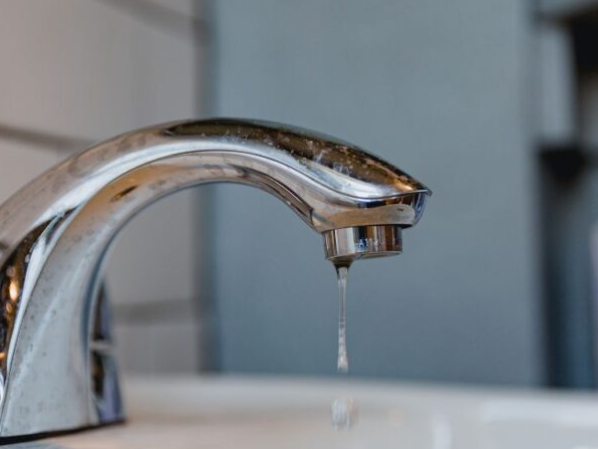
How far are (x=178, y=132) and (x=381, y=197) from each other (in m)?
0.08

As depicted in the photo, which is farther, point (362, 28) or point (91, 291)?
point (362, 28)

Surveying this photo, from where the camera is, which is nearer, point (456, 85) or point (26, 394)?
point (26, 394)

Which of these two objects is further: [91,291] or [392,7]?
[392,7]

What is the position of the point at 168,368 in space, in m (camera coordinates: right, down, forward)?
(-0.09, 0.09, 0.67)

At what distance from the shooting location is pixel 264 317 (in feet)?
2.31

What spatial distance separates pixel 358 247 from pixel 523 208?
14.6 inches

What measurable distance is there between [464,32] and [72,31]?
251 millimetres

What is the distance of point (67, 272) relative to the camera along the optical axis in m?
0.36

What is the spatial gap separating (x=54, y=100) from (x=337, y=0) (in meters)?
0.22

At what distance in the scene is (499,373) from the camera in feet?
2.14

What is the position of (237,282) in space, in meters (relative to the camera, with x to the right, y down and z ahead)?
(-0.04, 0.04, 0.71)

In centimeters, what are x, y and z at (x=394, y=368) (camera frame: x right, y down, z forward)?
(6, 10, 68)

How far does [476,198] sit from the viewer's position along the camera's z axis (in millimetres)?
659

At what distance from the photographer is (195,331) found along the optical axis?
0.70 metres

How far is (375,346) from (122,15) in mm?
268

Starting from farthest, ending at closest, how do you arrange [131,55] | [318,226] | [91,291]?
[131,55] > [91,291] > [318,226]

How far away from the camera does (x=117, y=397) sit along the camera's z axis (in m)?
0.42

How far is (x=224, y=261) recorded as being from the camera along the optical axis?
0.72 meters

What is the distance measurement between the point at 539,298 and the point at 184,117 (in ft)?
0.86

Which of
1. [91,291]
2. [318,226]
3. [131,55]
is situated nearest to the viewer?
[318,226]

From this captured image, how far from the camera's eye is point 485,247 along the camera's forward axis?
65cm

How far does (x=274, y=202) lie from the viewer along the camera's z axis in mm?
704
